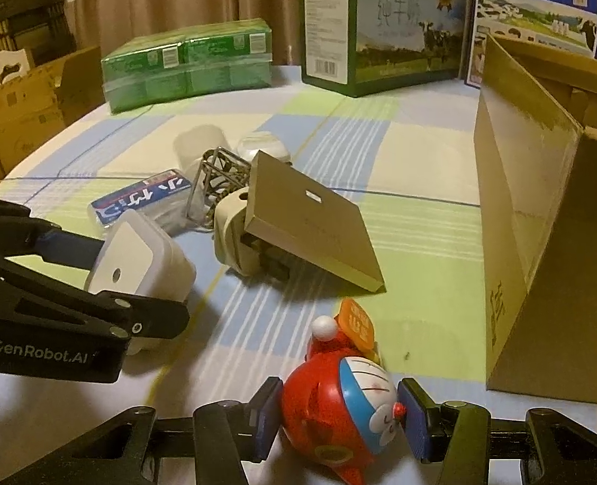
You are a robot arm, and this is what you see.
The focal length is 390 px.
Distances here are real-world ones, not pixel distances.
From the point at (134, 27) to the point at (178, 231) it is 166.0 centimetres.
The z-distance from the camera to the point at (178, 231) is 29.1 centimetres.
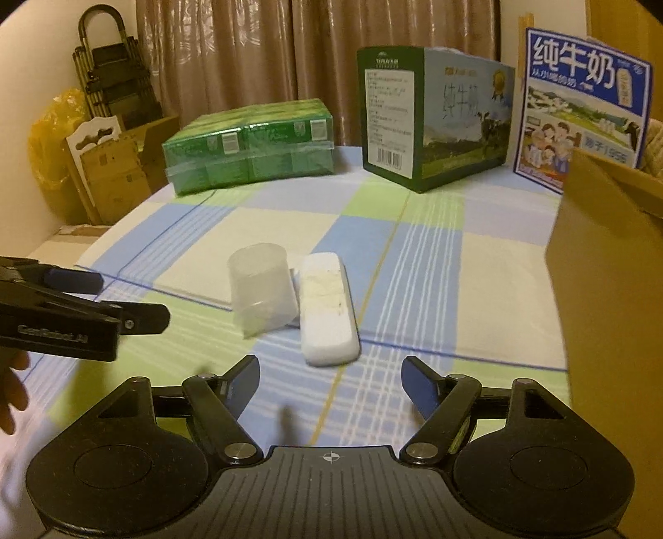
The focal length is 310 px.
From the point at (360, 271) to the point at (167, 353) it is 18.2 centimetres.
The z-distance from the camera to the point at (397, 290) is 26.0 centimetres.
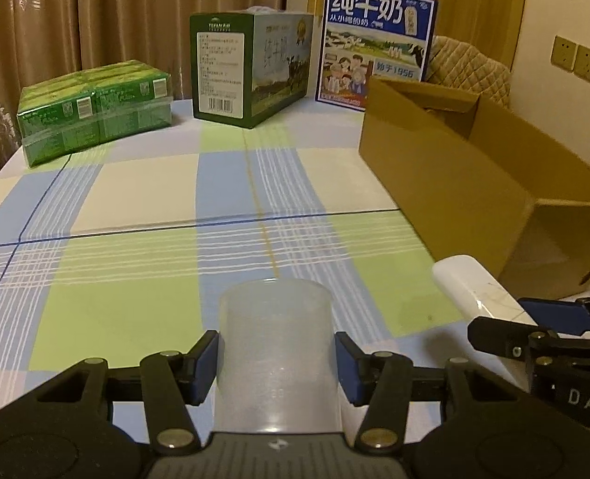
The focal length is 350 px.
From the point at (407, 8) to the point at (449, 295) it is 60.4 centimetres.
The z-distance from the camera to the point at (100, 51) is 111.5 centimetres.
